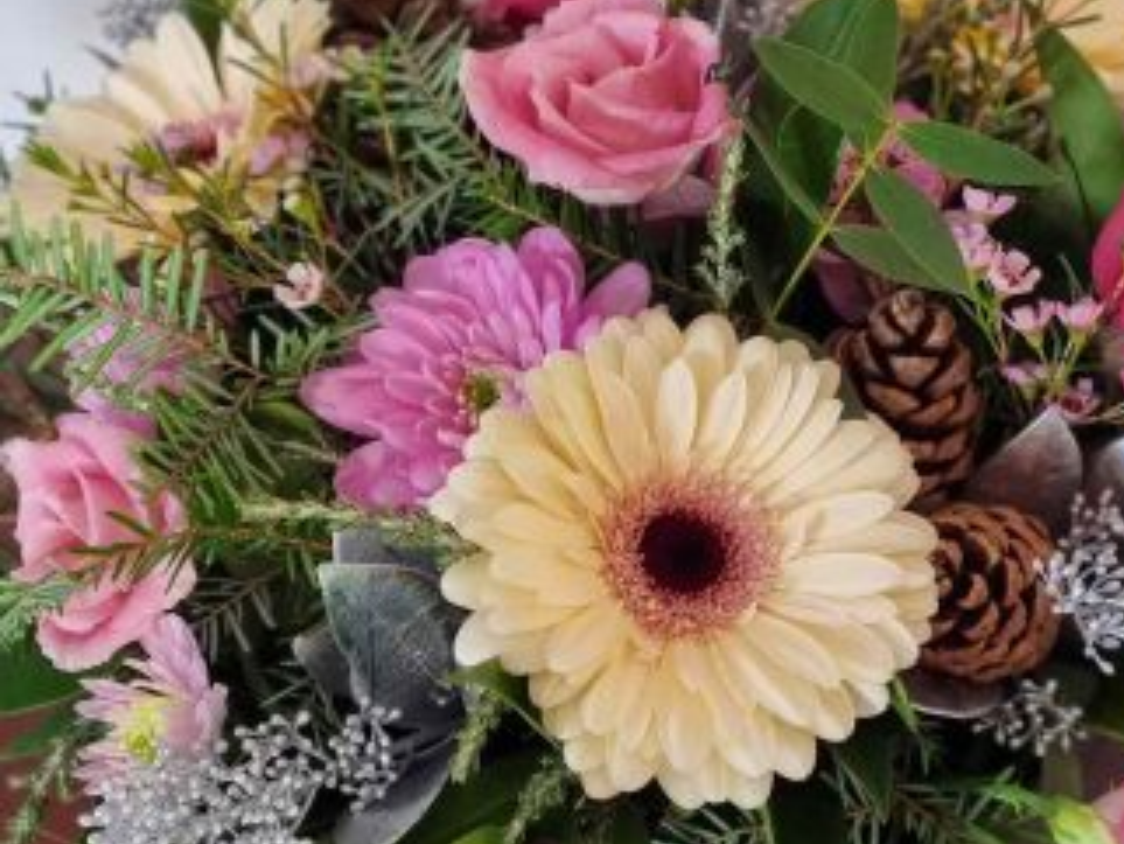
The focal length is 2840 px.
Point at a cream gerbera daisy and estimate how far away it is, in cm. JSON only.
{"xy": [691, 558], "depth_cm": 53.7}
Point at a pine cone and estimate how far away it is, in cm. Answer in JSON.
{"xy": [919, 386], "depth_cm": 57.1}
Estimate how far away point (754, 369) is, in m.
0.53
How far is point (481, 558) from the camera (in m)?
0.52
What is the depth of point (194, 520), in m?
0.54
